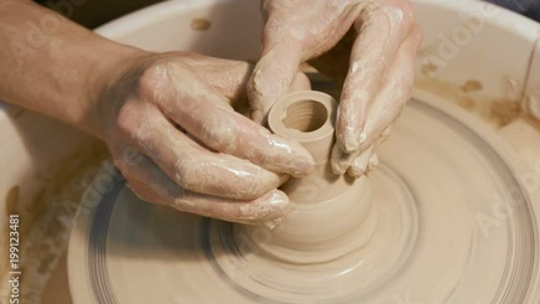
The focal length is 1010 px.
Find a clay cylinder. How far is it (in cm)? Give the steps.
Location: (320, 190)
Opposite edges: (305, 91), (326, 261)
Size in pixels = √((326 - 305)² + (261 - 91)²) = 171 px
True size ≈ 11.0 cm
Depth = focal length · true size / size in pixels = 1010 · 11.0 / 171 = 65.0 cm
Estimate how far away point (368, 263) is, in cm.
68.7
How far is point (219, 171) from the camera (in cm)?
60.8
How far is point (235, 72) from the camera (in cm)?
67.9
